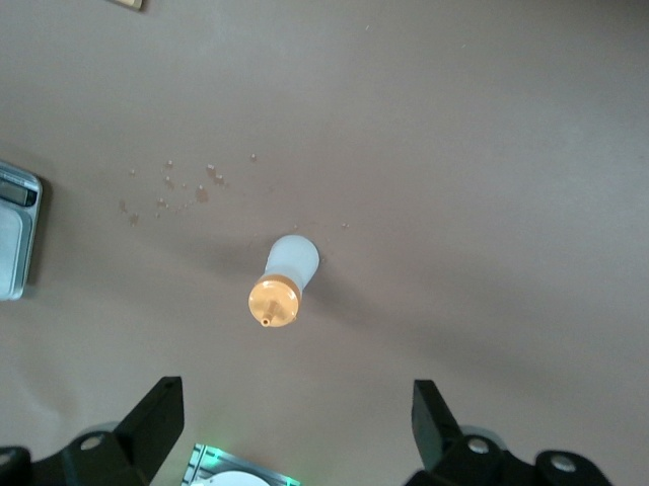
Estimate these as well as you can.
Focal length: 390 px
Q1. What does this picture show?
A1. It shows a robot gripper's view of a light-coloured surface holding a small white container with an orange top, a few droplets, and some partly visible objects at the edges.

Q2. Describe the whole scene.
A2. A small white bottle with an orange cap stands on a plain greyish surface, with small droplets scattered near it. Part of a grey device with a small display shows at the left edge, and a teal-edged object is partly visible at the bottom. Two black gripper fingers reach in from the lower corners.

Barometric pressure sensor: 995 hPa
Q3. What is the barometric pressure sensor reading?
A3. The barometric pressure sensor reads 995 hPa.

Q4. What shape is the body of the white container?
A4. It is roughly cylindrical.

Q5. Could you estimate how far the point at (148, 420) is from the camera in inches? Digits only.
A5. 4.8

